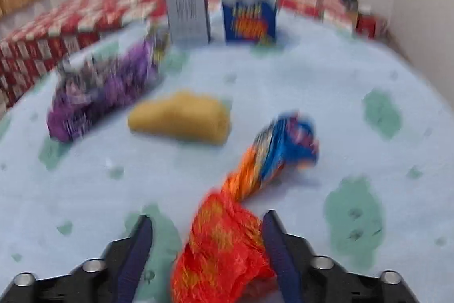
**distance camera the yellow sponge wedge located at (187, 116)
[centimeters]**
around 18.7 centimeters

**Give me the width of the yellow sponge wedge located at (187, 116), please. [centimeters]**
around 4.0 centimeters

